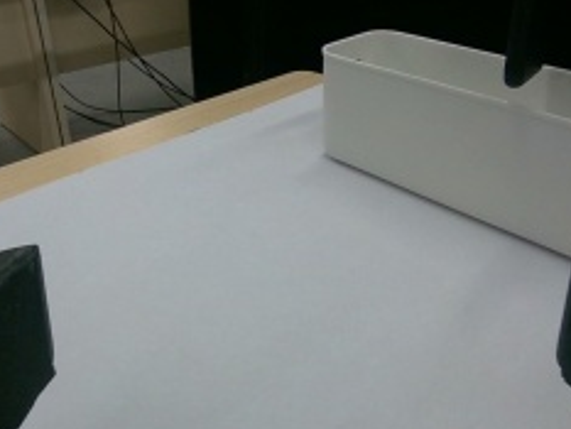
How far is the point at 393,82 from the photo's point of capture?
392 mm

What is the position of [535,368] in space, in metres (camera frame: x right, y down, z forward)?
(0.133, 0.082, 0.286)

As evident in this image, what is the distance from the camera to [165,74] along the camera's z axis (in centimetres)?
231.7

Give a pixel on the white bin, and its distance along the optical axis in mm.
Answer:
[530, 153], 348 mm

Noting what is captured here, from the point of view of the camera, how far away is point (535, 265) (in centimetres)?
36.3

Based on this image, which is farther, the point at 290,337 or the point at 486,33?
the point at 486,33

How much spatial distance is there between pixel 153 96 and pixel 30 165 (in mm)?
1896

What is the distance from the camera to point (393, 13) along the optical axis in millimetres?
1274

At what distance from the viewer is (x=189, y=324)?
0.301 m

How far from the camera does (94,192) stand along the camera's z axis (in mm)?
419

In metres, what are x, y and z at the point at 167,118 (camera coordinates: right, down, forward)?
(-0.131, -0.105, 0.586)

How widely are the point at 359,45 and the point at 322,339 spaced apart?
0.921ft

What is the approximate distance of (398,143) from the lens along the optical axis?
41.4cm

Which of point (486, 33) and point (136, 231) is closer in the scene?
point (136, 231)

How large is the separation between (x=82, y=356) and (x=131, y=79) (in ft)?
7.728

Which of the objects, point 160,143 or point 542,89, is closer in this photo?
point 542,89

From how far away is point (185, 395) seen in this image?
25.9 centimetres

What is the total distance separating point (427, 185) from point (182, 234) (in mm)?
189
